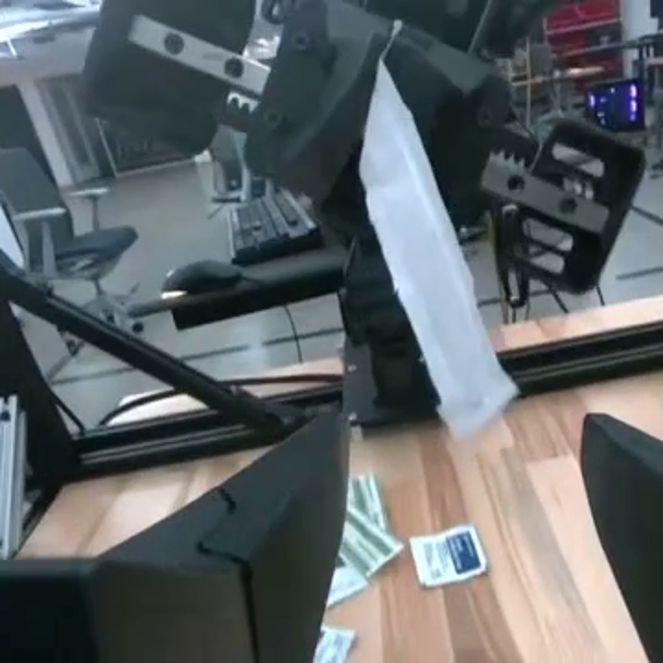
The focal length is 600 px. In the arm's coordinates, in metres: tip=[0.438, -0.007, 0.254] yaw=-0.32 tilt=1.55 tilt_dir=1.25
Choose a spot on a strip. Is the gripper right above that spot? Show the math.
Strip: pixel (428, 277)
Going straight down, the gripper lands: below the picture
Error right in the picture ≈ -0.003 m
Error up in the picture ≈ 0.032 m
Picture right, in the arm's axes = (cos(yaw), sin(yaw)) = (cos(-0.32), sin(-0.32)) = (0.949, -0.315)
Picture up, in the arm's axes = (-sin(yaw), cos(yaw)) = (0.315, 0.949)
Move = error right × picture right + error up × picture up = -0.003 × (0.949, -0.315) + 0.032 × (0.315, 0.949) = (0.007, 0.031) m
New position = tip + move = (0.438, -0.007) + (0.007, 0.031) = (0.445, 0.024) m
Length of the move = √(0.007² + 0.031²) = 0.032 m
Lined up (within 0.02 m)? 0.032 ≥ 0.02, so no
